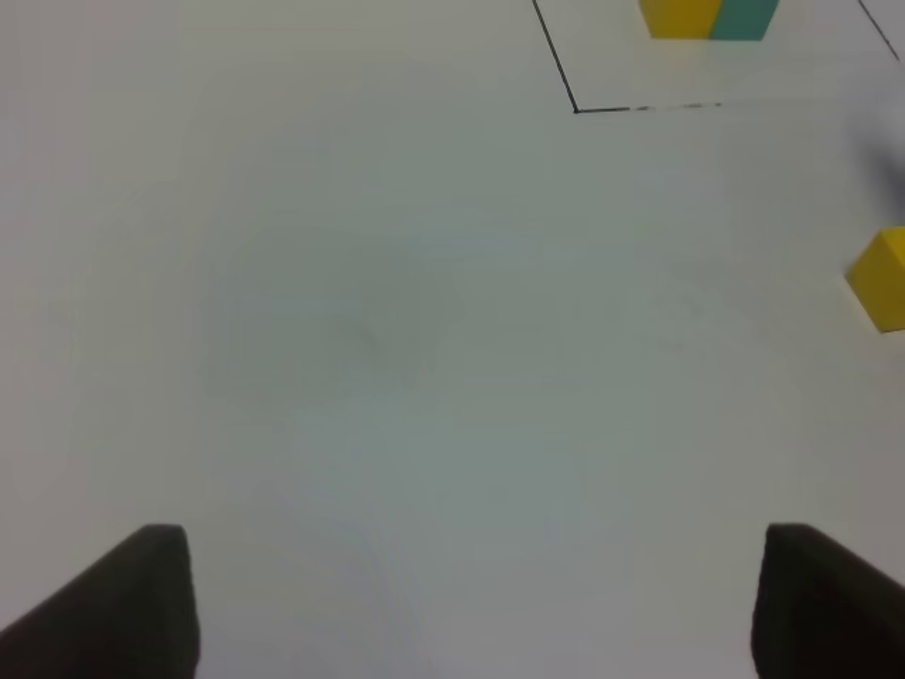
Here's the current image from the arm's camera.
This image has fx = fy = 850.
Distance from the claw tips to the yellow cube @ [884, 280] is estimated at 37.4 centimetres.
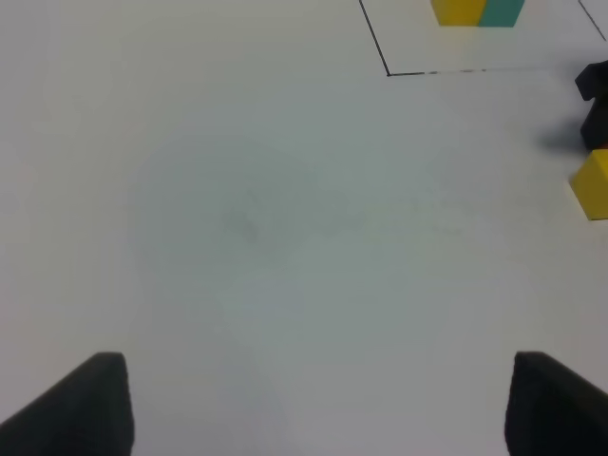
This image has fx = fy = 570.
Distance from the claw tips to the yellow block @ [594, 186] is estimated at 37.7 centimetres.
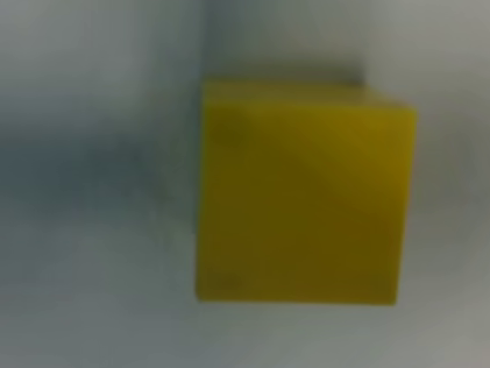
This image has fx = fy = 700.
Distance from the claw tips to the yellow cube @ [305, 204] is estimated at 3.0 centimetres.
